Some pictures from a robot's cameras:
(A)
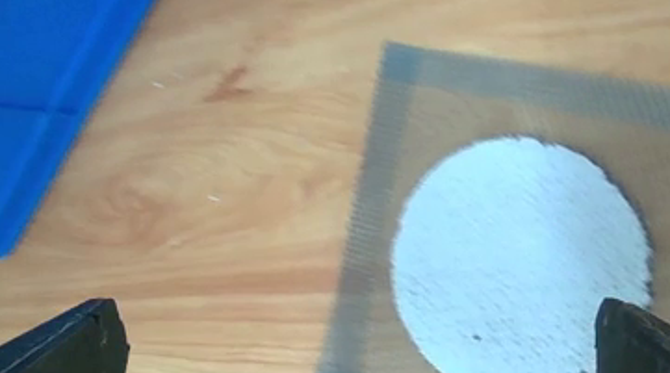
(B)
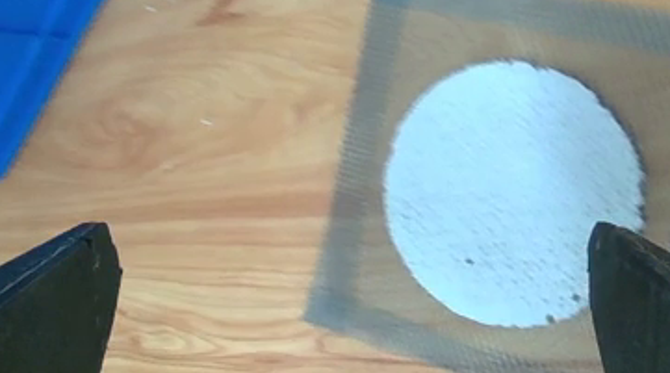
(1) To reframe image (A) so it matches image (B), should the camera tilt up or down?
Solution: down
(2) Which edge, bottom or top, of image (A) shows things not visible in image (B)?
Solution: top
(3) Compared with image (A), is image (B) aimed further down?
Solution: yes
